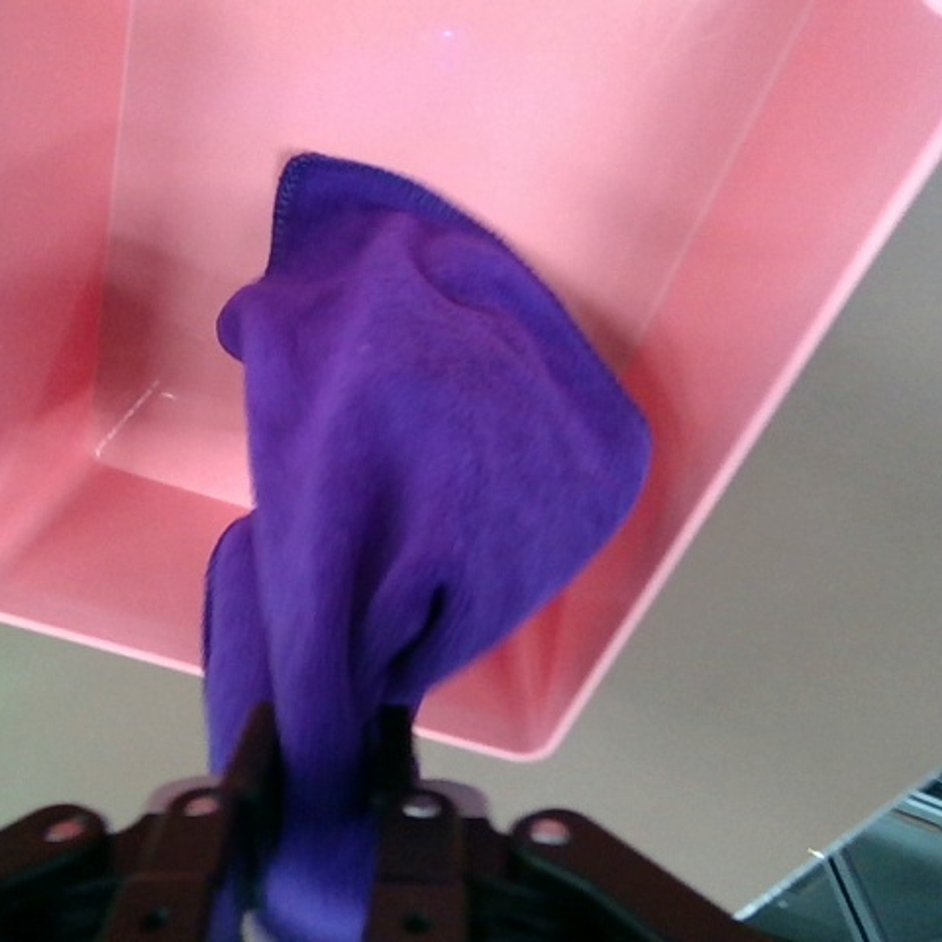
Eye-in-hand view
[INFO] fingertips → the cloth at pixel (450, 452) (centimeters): 7.0
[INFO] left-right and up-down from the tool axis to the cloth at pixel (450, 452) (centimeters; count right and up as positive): 2.5, 6.3
